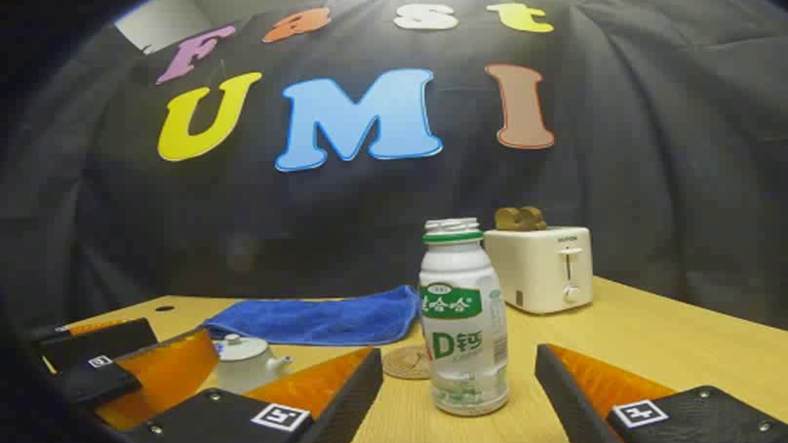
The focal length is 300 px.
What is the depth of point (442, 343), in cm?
20.2
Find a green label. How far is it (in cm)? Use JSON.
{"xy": [448, 302], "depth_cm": 19.7}
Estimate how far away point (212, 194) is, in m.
0.54
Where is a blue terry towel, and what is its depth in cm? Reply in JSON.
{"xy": [365, 320], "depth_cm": 41.1}
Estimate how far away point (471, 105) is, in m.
0.56
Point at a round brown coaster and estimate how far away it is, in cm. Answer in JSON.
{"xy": [404, 364], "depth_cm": 30.0}
